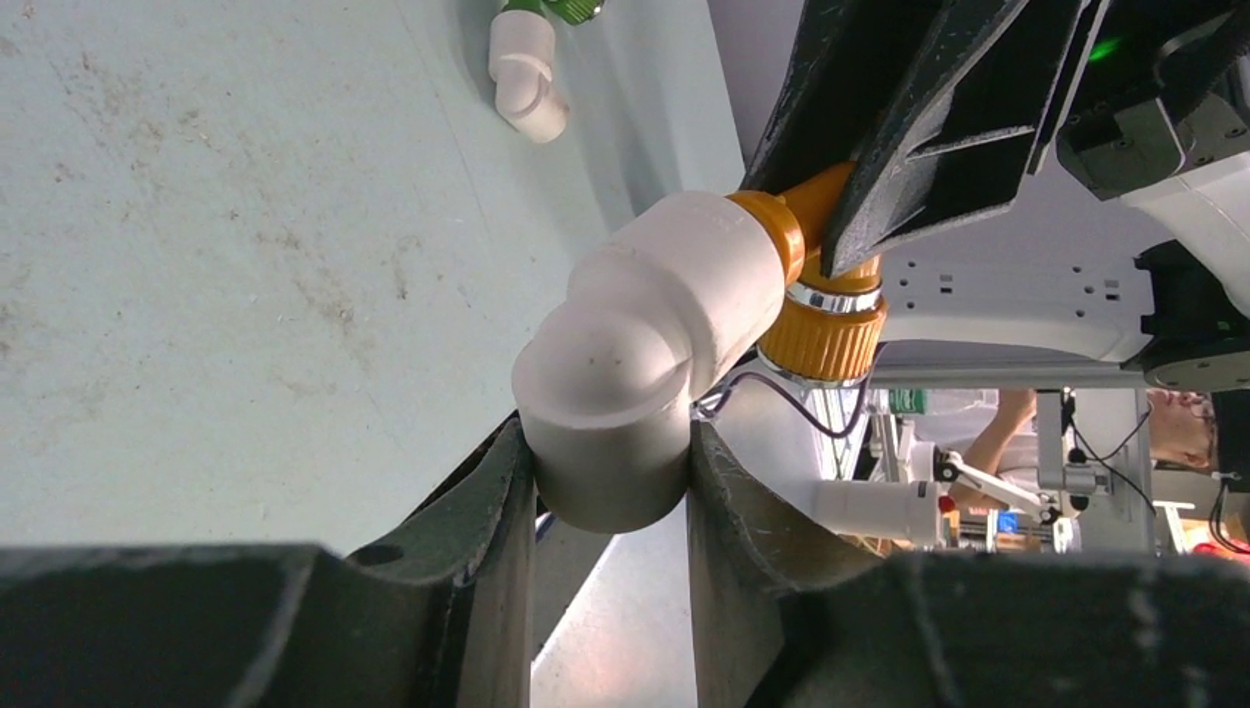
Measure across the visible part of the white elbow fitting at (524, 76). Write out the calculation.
Real size ≈ 3.3 cm
Edges: (495, 82), (551, 71)
Apparent size = sqrt((551 - 495)^2 + (82 - 71)^2) = 57 px
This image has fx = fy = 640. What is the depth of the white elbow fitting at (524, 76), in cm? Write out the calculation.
Depth = focal length * real size / apparent size = 640 * 3.3 / 57 = 37.1 cm
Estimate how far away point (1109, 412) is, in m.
0.827
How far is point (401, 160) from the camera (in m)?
0.320
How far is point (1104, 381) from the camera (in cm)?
73.4
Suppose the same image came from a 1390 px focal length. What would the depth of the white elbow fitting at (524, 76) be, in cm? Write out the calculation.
Depth = focal length * real size / apparent size = 1390 * 3.3 / 57 = 80.5 cm
